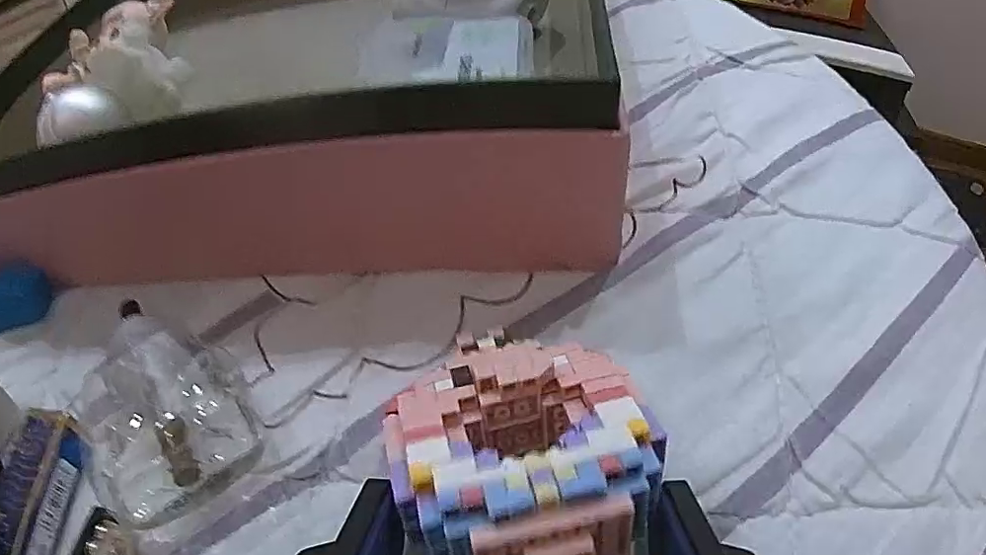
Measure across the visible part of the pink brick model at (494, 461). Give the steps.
True size ≈ 4.6 cm
Endpoints: (389, 474), (665, 441)
Size in the image = √((665 - 389)² + (474 - 441)²) = 278 px
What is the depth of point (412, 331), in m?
0.13
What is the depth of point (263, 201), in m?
0.12
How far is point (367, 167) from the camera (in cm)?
11.6
